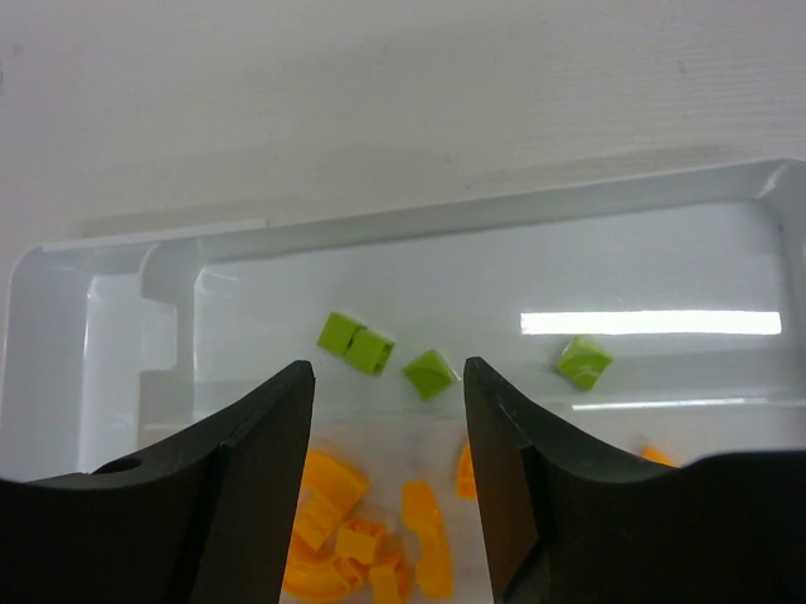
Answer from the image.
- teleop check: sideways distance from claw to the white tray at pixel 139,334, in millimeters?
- Left: 131 mm.
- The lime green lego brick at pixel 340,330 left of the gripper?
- Yes.
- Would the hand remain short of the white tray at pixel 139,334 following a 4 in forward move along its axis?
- No.
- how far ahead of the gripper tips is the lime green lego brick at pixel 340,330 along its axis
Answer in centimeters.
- 4.6 cm.
